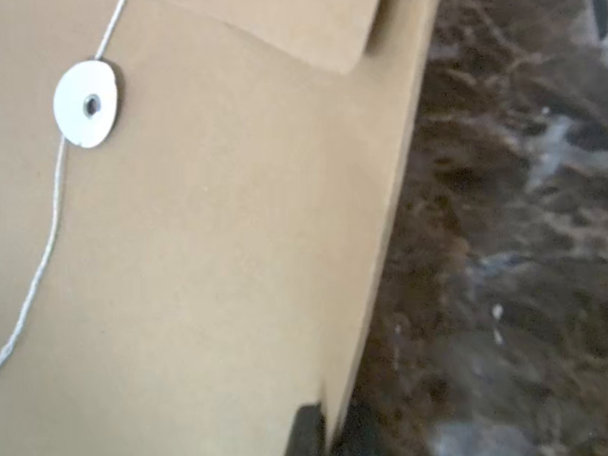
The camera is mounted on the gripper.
viewer distance to the spot at pixel x=224, y=117 (cm) = 11.9
camera-to-spot at pixel x=540, y=139 distance (cm) = 8.3
the spot at pixel x=150, y=69 camera range (cm) = 13.4
depth reading for the spot at pixel x=7, y=67 (cm) = 17.7
camera depth of the spot at pixel x=58, y=60 (cm) = 15.9
